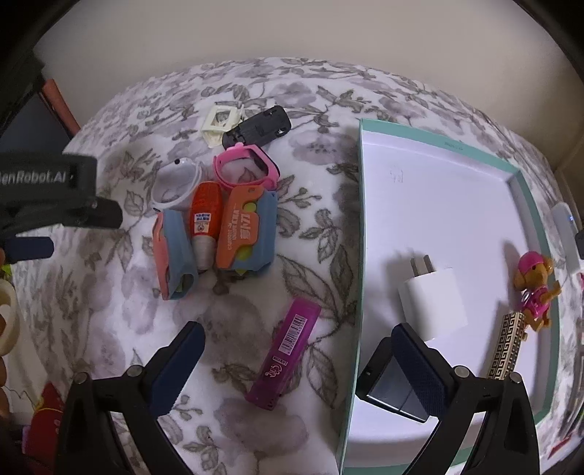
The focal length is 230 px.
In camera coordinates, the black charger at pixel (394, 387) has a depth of 98 millimeters.
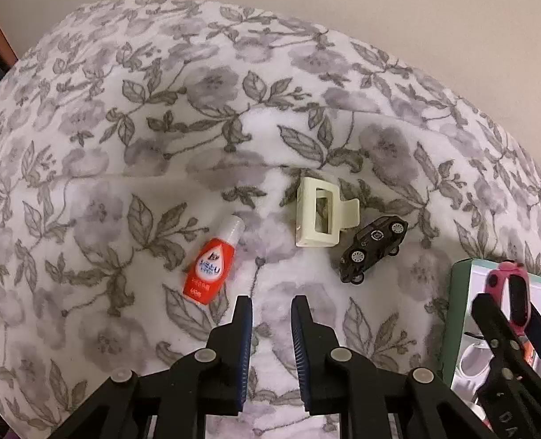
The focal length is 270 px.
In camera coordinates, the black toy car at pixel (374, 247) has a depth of 199 millimeters.
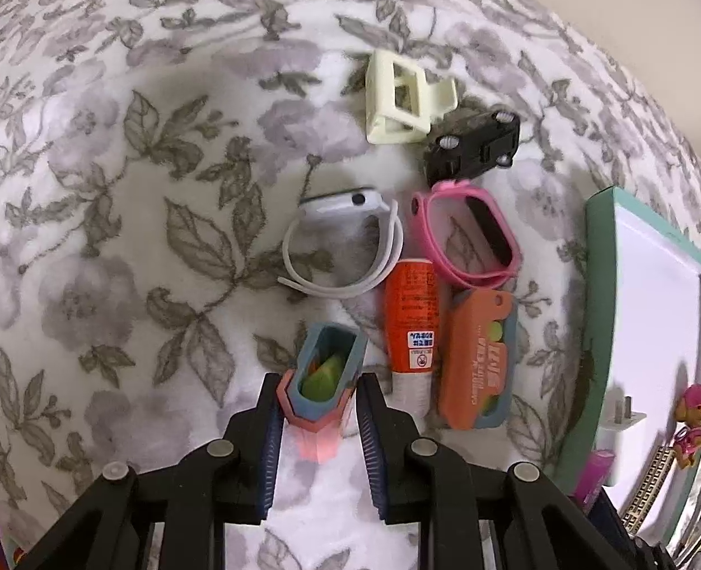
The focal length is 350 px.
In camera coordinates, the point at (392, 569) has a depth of 147 millimeters.
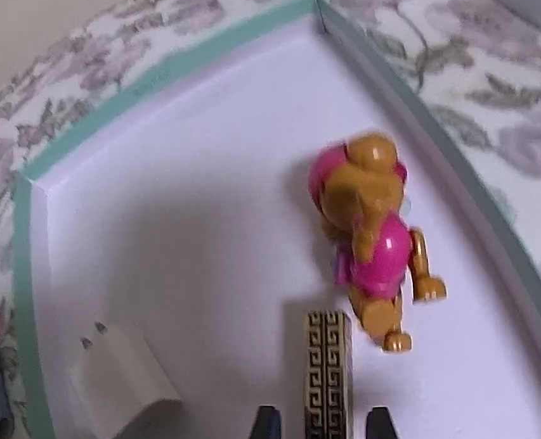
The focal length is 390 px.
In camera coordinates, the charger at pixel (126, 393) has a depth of 137 millimeters.
